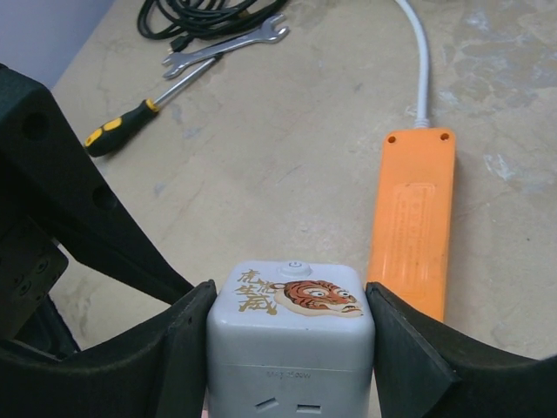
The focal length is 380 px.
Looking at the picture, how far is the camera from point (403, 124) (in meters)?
0.304

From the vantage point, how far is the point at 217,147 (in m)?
0.394

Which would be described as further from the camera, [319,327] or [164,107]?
[164,107]

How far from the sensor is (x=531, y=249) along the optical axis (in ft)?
0.766

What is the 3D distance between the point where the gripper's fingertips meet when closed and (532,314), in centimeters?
17.3

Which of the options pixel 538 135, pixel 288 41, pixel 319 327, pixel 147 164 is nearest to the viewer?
pixel 319 327

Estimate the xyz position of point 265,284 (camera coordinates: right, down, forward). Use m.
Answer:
(-0.005, 0.028, 0.143)

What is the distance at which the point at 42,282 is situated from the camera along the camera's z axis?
0.536 feet

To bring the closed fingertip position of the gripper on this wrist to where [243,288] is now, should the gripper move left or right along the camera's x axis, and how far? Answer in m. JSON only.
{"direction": "left", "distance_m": 0.018}

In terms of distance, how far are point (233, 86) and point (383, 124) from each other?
0.588ft

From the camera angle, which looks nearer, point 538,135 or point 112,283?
point 538,135

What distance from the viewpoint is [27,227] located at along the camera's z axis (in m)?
0.142

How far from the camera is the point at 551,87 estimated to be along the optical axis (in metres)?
0.258

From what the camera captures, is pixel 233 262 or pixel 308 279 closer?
pixel 308 279

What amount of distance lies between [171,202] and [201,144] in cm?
6.9

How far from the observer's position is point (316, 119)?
0.346 meters

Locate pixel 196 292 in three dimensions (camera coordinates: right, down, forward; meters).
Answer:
(-0.026, 0.027, 0.122)

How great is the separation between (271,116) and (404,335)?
0.313 m

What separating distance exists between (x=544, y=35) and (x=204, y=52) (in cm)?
33.6

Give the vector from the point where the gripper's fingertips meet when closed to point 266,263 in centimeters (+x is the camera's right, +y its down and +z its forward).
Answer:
(-1.0, -0.5, 1.3)

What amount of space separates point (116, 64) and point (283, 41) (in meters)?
0.274

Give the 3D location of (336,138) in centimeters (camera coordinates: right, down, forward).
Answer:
(5.1, -6.2, 33.0)

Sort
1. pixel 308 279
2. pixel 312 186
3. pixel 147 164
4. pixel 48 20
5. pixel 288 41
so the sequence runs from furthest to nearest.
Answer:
pixel 48 20 → pixel 147 164 → pixel 288 41 → pixel 312 186 → pixel 308 279

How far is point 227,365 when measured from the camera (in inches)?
4.70

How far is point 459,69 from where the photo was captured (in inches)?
11.62

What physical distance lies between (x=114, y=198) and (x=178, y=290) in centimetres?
4.4

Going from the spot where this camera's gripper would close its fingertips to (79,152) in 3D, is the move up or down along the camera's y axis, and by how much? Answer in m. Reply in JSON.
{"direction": "up", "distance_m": 0.046}
